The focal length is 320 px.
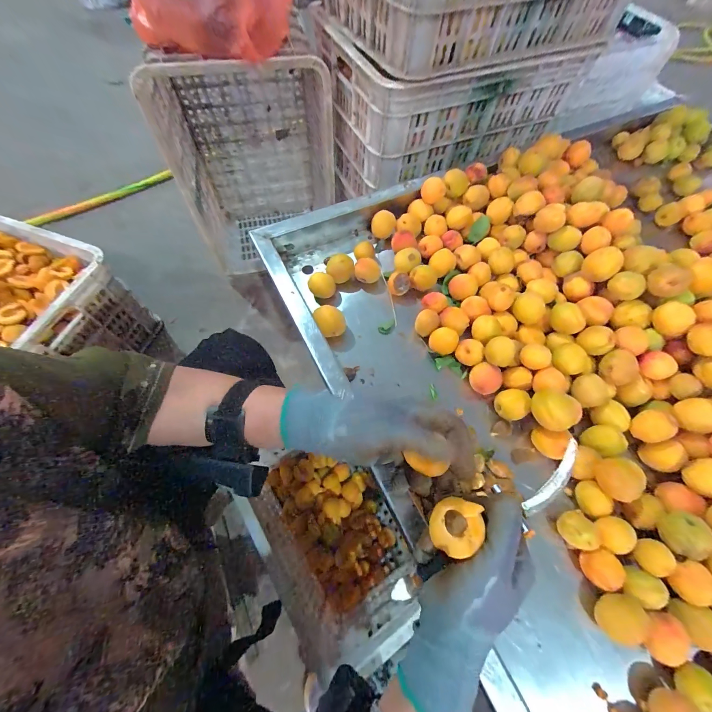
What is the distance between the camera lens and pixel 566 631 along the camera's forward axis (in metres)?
0.346

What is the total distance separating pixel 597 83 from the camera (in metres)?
0.768

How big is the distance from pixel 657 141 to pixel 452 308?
2.264ft

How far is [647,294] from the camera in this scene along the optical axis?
0.435 metres

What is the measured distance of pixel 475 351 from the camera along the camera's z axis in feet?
1.427

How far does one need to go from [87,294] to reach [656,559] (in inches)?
38.25

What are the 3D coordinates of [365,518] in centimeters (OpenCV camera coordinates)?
(2.0, 34.8, 67.8)

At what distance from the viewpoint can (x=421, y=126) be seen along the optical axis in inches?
23.73

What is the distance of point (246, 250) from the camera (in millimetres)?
966

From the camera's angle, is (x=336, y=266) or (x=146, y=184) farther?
(x=146, y=184)

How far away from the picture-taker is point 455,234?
532 millimetres

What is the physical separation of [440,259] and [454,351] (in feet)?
0.540

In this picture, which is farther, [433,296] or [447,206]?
[447,206]

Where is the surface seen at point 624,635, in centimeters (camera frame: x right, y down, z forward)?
(27.4, 28.5, 32.3)

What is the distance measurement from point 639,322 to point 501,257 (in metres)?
0.206

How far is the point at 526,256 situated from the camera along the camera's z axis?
0.516 m

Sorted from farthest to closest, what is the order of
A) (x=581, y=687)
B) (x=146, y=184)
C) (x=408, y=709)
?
(x=146, y=184), (x=581, y=687), (x=408, y=709)

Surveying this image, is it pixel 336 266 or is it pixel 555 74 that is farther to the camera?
pixel 555 74

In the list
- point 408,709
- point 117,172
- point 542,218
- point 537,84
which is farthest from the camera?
point 117,172

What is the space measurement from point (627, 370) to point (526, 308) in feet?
0.479

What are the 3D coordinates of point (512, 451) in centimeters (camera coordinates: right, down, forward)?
(20.8, 12.7, 42.2)

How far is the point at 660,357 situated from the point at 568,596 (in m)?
0.314

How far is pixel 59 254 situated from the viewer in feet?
2.210
